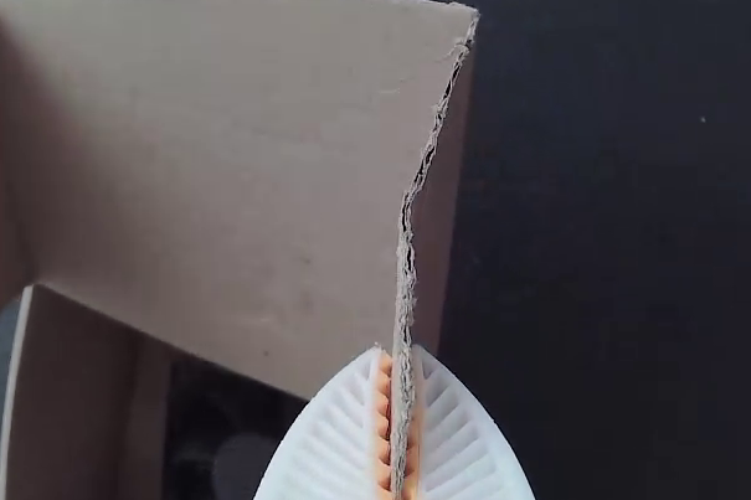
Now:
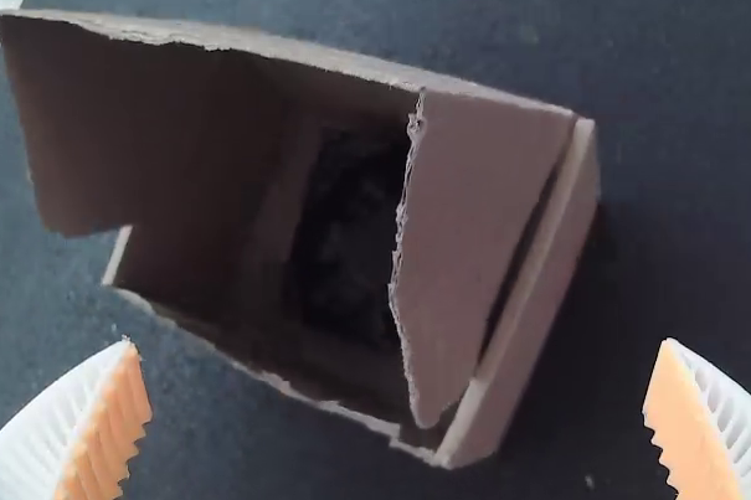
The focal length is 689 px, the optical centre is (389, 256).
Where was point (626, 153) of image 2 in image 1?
[524, 364]
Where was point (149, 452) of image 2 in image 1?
out of view
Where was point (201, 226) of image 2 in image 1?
[75, 454]
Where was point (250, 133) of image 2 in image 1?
[103, 352]
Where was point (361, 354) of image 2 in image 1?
out of view
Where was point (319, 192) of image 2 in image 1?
[183, 424]
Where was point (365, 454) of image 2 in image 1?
out of view
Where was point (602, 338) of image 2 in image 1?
out of view
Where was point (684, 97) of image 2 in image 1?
[600, 289]
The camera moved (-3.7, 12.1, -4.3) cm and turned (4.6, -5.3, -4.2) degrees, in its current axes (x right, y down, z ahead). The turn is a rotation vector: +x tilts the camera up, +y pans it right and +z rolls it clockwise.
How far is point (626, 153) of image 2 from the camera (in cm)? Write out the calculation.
Match in image 1: (524, 364)
Lens distortion: too large to triangulate
Estimated depth ≈ 30.7 cm
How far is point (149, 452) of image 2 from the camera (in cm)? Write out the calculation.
Match in image 1: out of view, so can't triangulate
Estimated depth ≈ 35.9 cm
